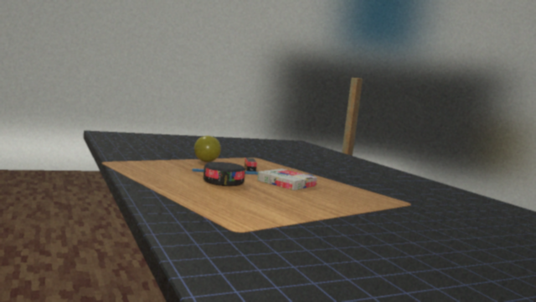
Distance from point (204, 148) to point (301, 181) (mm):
290
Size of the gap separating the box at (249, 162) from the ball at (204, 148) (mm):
66
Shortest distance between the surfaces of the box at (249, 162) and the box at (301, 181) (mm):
63
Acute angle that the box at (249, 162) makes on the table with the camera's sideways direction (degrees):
81
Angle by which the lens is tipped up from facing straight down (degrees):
82
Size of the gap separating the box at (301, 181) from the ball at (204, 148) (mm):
176
